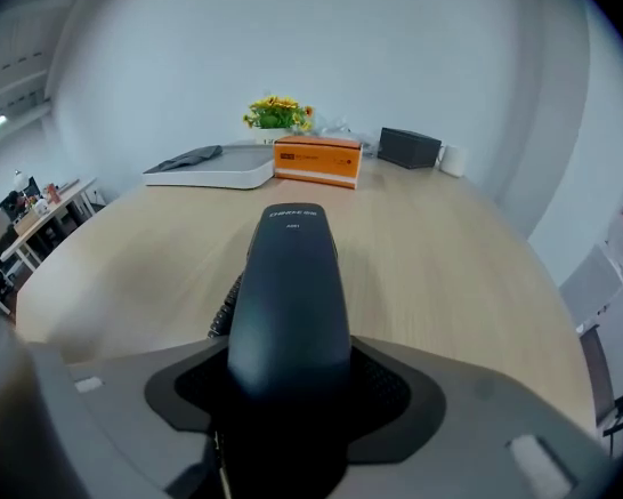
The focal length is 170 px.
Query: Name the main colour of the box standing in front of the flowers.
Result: The box is mainly orange.
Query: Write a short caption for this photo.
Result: A gripper holds a dark telephone handset above a pale table, with flowers and boxes near the wall behind.
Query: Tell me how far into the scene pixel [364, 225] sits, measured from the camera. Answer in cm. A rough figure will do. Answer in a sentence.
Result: The depth is 22 cm.
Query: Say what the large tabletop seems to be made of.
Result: It seems to be made of light wood or a wood-look laminate.
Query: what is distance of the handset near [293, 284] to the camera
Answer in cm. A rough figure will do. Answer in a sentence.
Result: I'd estimate 10 cm.
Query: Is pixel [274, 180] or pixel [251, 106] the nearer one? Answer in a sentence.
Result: Pixel [274, 180] is in front.
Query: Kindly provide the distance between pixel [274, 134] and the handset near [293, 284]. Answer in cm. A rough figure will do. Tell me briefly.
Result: Straight line: 52 cm.
